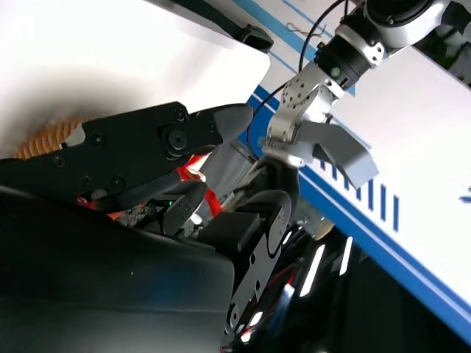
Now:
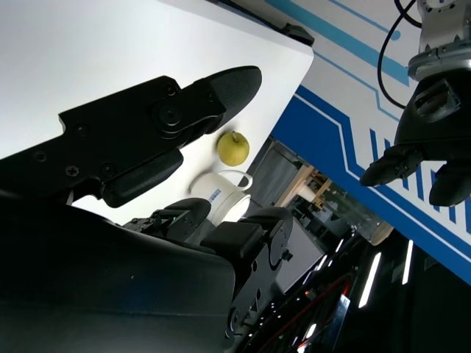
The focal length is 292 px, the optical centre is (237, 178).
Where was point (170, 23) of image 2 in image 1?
[132, 29]
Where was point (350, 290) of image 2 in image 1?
[294, 279]
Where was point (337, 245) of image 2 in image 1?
[285, 238]
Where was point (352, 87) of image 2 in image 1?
hidden
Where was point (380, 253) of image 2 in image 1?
[323, 246]
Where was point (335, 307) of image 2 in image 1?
[279, 296]
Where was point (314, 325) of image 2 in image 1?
[260, 313]
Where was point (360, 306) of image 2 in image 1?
[301, 295]
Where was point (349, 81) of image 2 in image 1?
hidden
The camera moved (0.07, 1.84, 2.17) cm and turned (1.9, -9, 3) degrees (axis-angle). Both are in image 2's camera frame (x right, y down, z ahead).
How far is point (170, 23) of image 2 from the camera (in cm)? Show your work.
Match in image 1: (132, 29)
Lens distortion: small
With the camera's turn undone = (132, 29) rotated by (-1.9, 9, -3) degrees = (176, 51)
Parallax in y = 51 − 23 = 28 px
Pixels from centre = 51 − 178 = -127 px
Depth = (focal length × move down − pixels from centre × move ahead) / parallax = (292 × 1.84 − (-127) × 2.17) / 28 = (537.28 − (-275.59)) / 28 = 812.87 / 28 = 29.0 cm
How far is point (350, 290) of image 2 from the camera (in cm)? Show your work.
Match in image 1: (294, 279)
Lens distortion: small
With the camera's turn undone = (294, 279) rotated by (-1.9, 9, -3) degrees = (350, 290)
Parallax in x = 350 − 350 = 0 px, too small to triangulate
Estimated depth ≈ 401.3 cm
